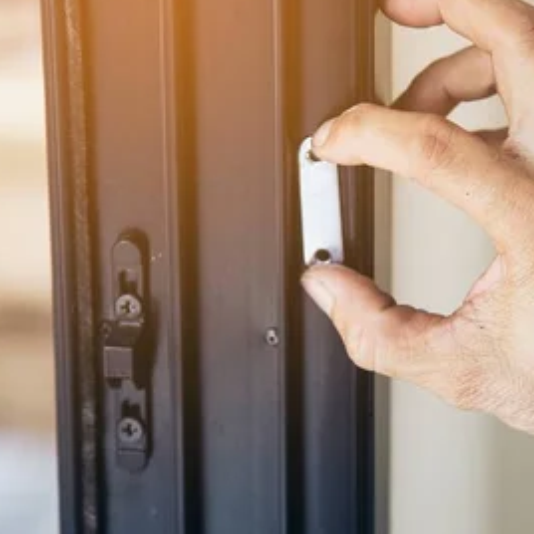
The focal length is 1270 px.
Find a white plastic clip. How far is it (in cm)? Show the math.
Location: (319, 208)
Edge pixels: (309, 138), (325, 262)
Span in the image = sqrt((325 - 309)**2 + (262 - 138)**2) = 125 px
Physical span ~ 4.1 cm
Depth = focal length * physical span / span in the image = 1270 * 4.1 / 125 = 41.7 cm
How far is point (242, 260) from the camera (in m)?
0.430
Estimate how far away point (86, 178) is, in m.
0.422
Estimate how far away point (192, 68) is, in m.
0.420
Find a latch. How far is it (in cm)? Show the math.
Location: (128, 353)
Edge pixels: (126, 232), (130, 471)
Span in the image = sqrt((130 - 126)**2 + (471 - 232)**2) = 239 px
Physical span ~ 8.0 cm
Depth = focal length * physical span / span in the image = 1270 * 8.0 / 239 = 42.5 cm
